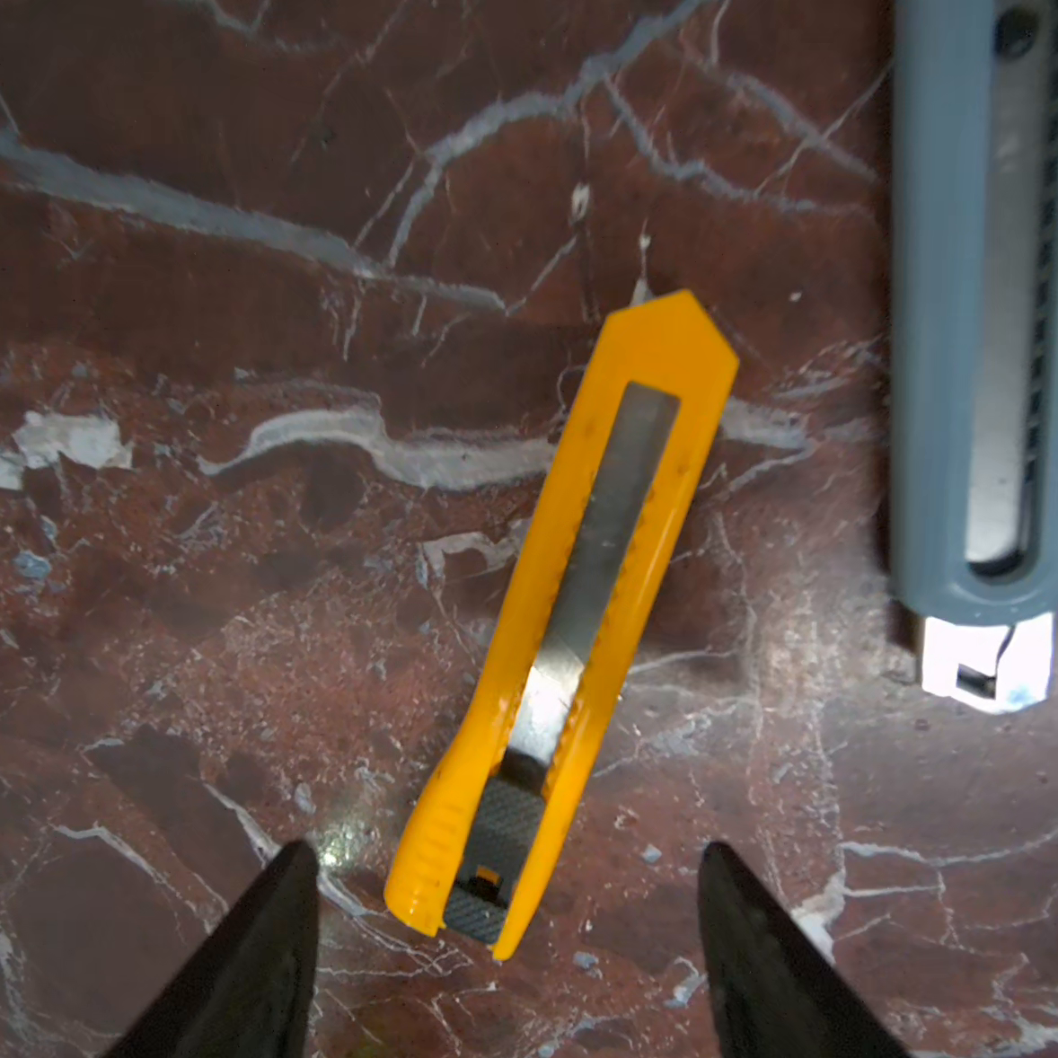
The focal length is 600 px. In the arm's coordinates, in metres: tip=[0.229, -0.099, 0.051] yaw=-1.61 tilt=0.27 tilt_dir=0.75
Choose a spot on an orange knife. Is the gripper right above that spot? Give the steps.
Orange knife: pixel (573, 598)
Going straight down, the gripper lands at: (544, 746)
Error right in the image ≈ 0.006 m
Error up in the image ≈ 0.031 m
Image right, in the arm's axes = (cos(yaw), sin(yaw)) = (cos(-1.61), sin(-1.61)) = (-0.039, -0.999)
Image up, in the arm's axes = (-sin(yaw), cos(yaw)) = (0.999, -0.039)
Move = error right × image right + error up × image up = 0.006 × (-0.039, -0.999) + 0.031 × (0.999, -0.039) = (0.031, -0.007) m
New position = tip + move = (0.229, -0.099) + (0.031, -0.007) = (0.260, -0.106) m
Distance to move = √(0.031² + (-0.007)²) = 0.032 m
Lined up (within 0.02 m)? 0.032 ≥ 0.02, so no
